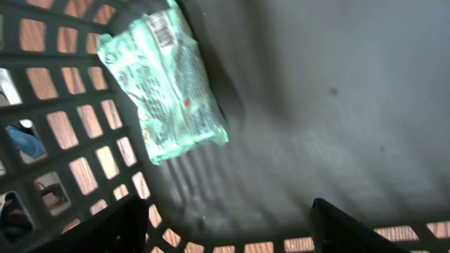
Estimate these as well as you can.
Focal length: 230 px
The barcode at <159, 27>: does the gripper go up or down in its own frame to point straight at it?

Up.

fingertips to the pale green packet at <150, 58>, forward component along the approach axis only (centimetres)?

11.4 centimetres.

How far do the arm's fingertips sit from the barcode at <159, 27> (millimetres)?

142 millimetres.

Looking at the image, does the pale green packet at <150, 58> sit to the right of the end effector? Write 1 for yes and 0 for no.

0

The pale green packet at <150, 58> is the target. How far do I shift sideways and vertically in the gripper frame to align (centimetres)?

5.8 centimetres left / 4.2 centimetres up.

